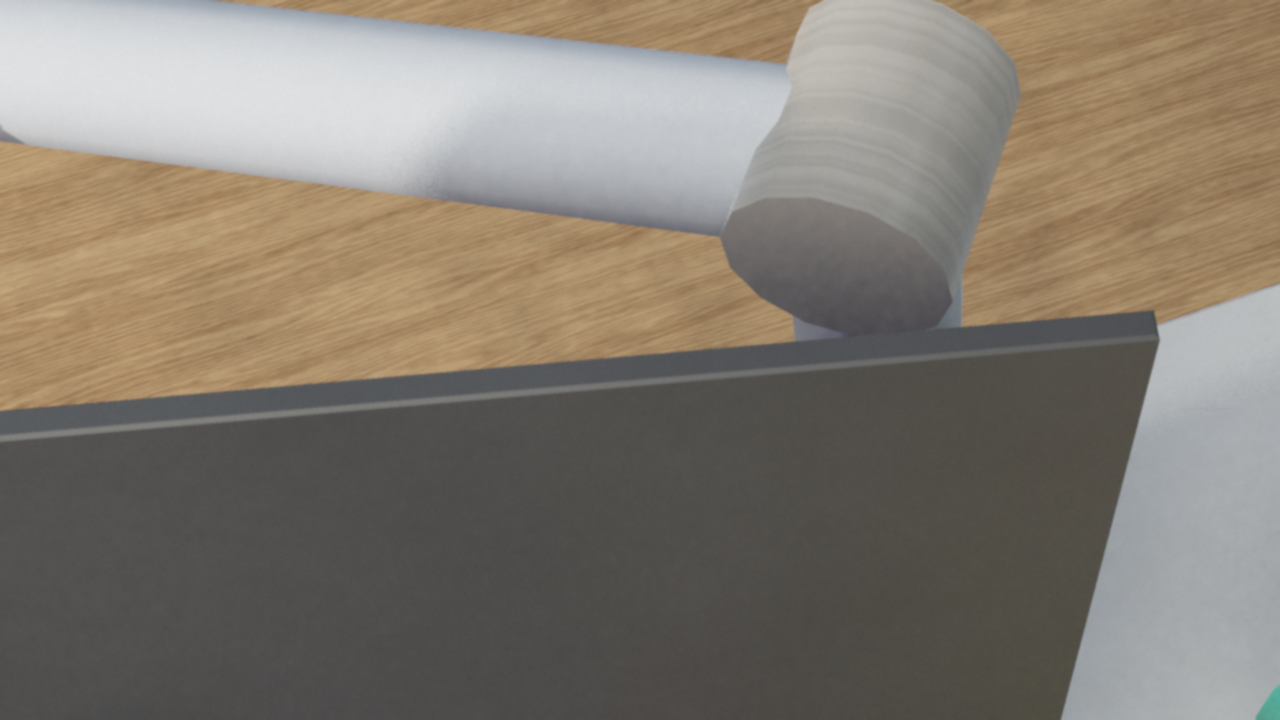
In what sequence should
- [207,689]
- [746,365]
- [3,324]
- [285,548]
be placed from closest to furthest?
1. [746,365]
2. [285,548]
3. [207,689]
4. [3,324]

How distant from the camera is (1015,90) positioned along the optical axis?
856 mm

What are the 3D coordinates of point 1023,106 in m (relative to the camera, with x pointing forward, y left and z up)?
(2.280, -0.286, 0.189)

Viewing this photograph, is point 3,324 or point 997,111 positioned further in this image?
point 3,324

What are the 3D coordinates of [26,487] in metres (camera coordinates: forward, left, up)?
(0.706, 0.142, -0.029)

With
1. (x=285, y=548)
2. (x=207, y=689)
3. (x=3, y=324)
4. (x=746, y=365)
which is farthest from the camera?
(x=3, y=324)

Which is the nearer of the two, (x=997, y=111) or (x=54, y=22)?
(x=997, y=111)

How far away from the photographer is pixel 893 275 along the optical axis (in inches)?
32.60

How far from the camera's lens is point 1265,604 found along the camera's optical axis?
3.990 feet

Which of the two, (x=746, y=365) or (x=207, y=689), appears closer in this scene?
(x=746, y=365)

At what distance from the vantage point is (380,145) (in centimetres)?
88.1

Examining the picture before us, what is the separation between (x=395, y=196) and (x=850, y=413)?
61.38 inches

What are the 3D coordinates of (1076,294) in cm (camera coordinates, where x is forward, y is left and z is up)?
(219.8, -31.4, 4.7)

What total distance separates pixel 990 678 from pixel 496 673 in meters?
0.14

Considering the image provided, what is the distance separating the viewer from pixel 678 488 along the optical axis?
0.74 meters

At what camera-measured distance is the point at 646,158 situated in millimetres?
850

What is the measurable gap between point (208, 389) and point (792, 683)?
1373 mm

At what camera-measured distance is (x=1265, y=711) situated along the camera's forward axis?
40.75 inches

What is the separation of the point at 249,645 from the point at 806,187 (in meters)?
0.19

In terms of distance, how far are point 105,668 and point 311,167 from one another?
17.6 cm

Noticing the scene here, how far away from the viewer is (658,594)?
2.581 ft

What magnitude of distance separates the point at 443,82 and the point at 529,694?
0.18m

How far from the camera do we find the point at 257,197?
225.0cm
